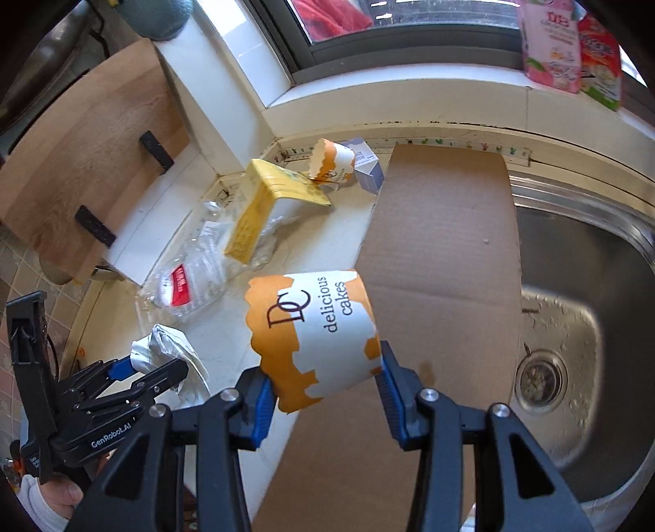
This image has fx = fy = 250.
Less than 0.4 m between the lens and point column 455, row 333?
Answer:
yes
Does point column 217, row 255 lie farther from the camera than point column 513, row 242?
Answer:
yes
When you look at this picture and think about how far things are from the camera, which would you say is nearer, point column 473, row 312 or point column 324, row 305? Tell me briefly.
Answer:
Closer: point column 324, row 305
